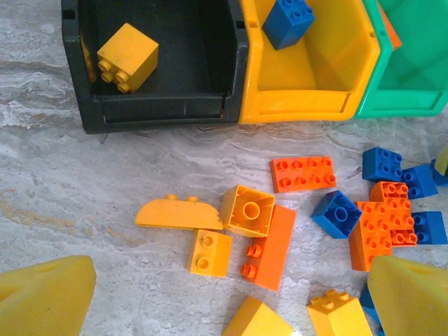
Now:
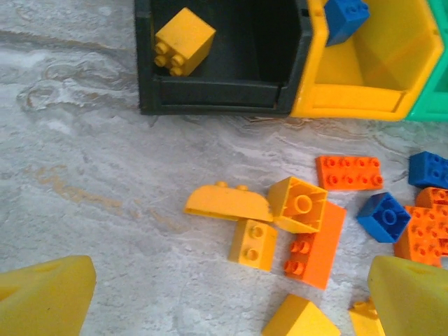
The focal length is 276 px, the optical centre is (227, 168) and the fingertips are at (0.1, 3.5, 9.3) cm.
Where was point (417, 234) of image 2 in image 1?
[368, 228]
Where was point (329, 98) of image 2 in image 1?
[275, 104]
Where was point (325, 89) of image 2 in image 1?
[270, 96]
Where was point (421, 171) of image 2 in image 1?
[373, 167]
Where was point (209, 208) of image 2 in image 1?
[159, 221]
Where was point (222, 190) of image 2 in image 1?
[172, 203]
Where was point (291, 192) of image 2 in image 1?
[238, 200]
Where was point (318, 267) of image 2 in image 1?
[270, 270]
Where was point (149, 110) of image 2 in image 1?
[94, 130]
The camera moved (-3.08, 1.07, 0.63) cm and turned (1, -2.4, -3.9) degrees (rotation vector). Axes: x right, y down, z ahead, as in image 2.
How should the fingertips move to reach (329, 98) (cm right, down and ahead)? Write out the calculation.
Same point in image 1: (275, 104)
Lens distortion: small
Without the rotation = (275, 104) rotated by (-1, 2.4, 3.9) degrees = (291, 112)
Shift in x = 291 - 329 = -38 px
Pixels from centre = 291 - 227 = 64 px
Depth = (focal length · move right - pixels from centre · move ahead) / shift = (276 · (-3.08) - 64 · 0.63) / (-38) = (-850.08 - 40.32) / (-38) = -890.4 / (-38) = 23.4 cm
Right of the camera = (x - centre x) · depth / focal length = (329 - 227) · 23.4 / 276 = 8.6 cm
Down from the camera = (y - centre y) · depth / focal length = (98 - 168) · 23.4 / 276 = -5.9 cm
From the fingertips = (right, down, depth) - fingertips = (8.6, -5.9, 23.4) - (0.1, 3.5, 9.3) = (8.5, -9.4, 14.1) cm
Between the fingers? no
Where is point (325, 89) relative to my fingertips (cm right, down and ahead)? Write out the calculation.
Same point in image 1: (270, 96)
Lens distortion: small
Without the rotation = (270, 96) rotated by (-1, 2.4, 3.9) degrees = (286, 104)
Shift in x = 286 - 325 = -39 px
Pixels from centre = 286 - 227 = 59 px
Depth = (focal length · move right - pixels from centre · move ahead) / shift = (276 · (-3.08) - 59 · 0.63) / (-39) = (-850.08 - 37.17) / (-39) = -887.25 / (-39) = 22.8 cm
Right of the camera = (x - centre x) · depth / focal length = (325 - 227) · 22.8 / 276 = 8.1 cm
Down from the camera = (y - centre y) · depth / focal length = (89 - 168) · 22.8 / 276 = -6.5 cm
From the fingertips = (right, down, depth) - fingertips = (8.1, -6.5, 22.8) - (0.1, 3.5, 9.3) = (8.0, -10.0, 13.5) cm
Between the fingers? no
